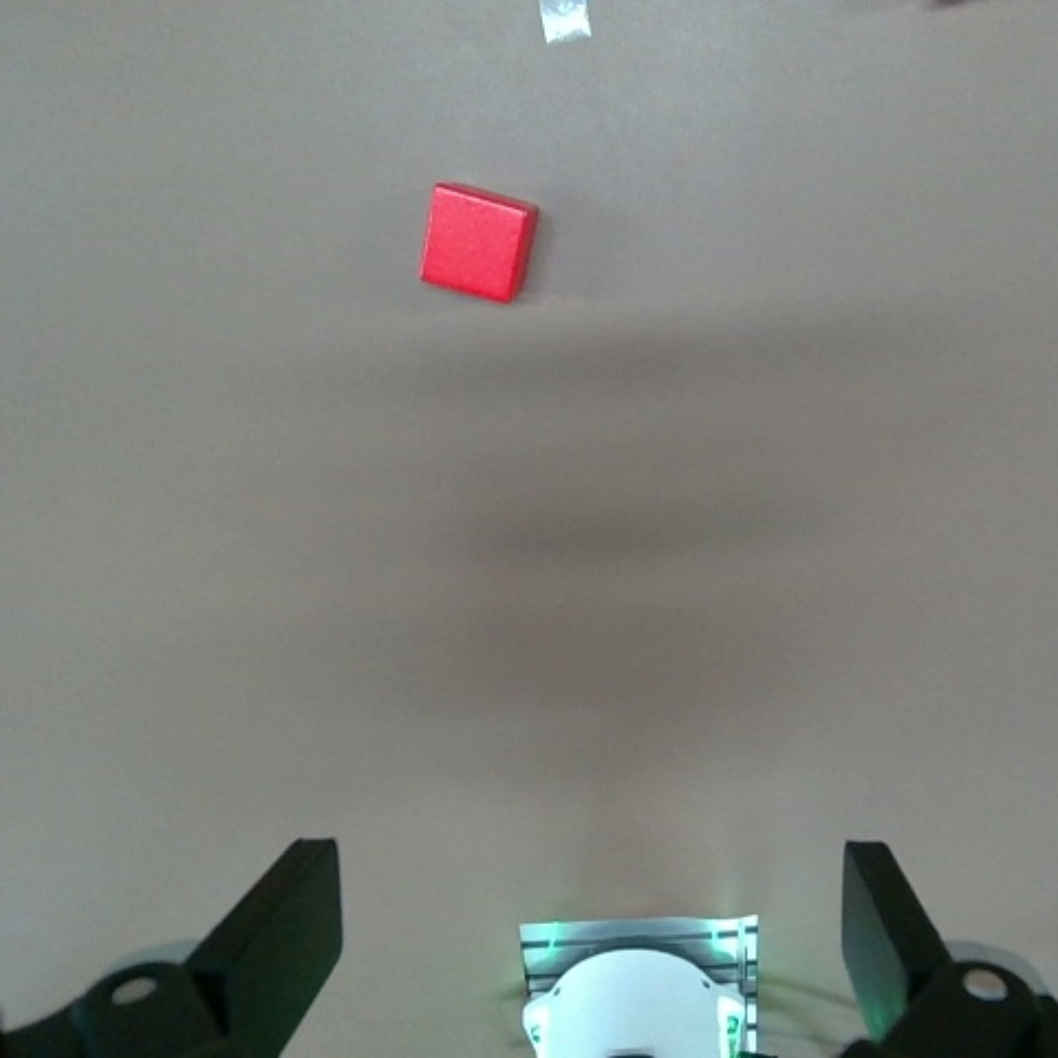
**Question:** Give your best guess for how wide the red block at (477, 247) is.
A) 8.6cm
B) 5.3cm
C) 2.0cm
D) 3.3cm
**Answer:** B

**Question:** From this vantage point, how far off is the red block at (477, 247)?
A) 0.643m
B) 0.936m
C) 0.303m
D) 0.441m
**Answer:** D

